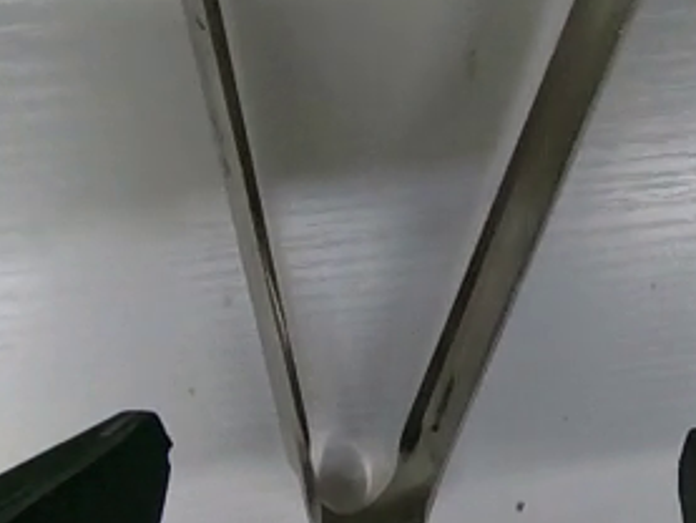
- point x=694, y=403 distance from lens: 8 in
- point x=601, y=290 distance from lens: 8 in
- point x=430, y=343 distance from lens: 8 in
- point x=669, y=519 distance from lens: 9 in
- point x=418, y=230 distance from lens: 7 in
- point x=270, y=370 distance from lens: 8 in
